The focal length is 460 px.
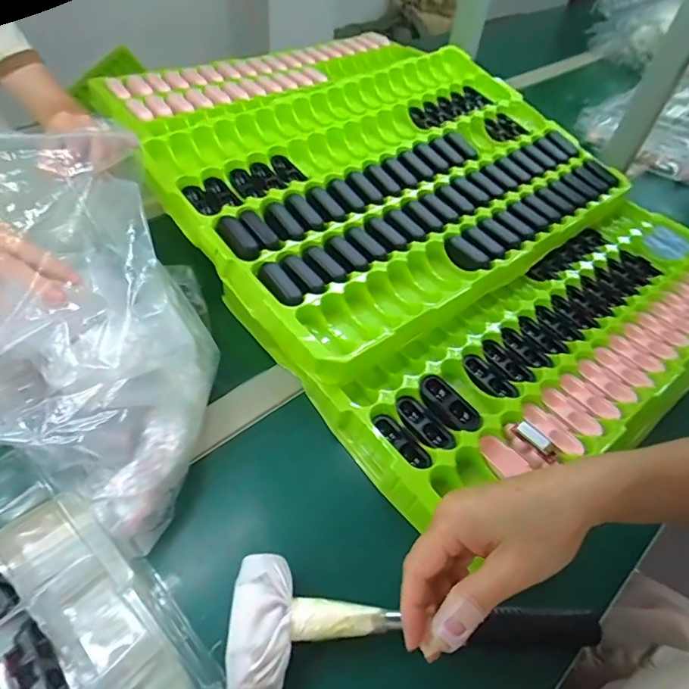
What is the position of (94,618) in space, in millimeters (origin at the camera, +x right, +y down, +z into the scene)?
(-173, 190, 316)

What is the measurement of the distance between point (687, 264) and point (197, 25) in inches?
71.37

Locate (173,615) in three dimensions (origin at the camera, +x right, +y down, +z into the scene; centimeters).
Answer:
(-11.9, 18.9, 31.9)

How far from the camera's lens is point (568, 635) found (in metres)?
0.325

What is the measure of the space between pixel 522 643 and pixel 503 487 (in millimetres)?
152

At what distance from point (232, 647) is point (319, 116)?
0.637 m

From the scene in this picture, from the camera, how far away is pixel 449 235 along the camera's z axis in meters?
0.550

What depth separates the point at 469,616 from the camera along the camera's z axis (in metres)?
0.245

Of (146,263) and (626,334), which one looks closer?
(146,263)

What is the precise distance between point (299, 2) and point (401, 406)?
153.4 cm

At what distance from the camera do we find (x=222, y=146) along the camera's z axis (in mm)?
590

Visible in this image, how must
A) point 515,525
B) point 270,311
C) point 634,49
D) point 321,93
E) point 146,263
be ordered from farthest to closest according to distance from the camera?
point 634,49, point 321,93, point 270,311, point 146,263, point 515,525

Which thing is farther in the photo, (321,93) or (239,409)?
(321,93)

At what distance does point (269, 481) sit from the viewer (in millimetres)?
422

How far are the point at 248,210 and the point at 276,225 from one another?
3.6cm

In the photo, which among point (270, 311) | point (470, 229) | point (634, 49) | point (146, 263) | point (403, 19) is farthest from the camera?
point (403, 19)

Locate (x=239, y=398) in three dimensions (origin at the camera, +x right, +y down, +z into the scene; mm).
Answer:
(-104, 54, 454)

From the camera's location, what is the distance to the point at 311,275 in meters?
0.474

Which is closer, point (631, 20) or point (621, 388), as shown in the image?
point (621, 388)

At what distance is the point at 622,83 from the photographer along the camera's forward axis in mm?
1018

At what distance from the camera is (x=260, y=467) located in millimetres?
428

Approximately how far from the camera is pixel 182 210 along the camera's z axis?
1.649 feet

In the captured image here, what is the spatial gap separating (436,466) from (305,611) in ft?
0.486
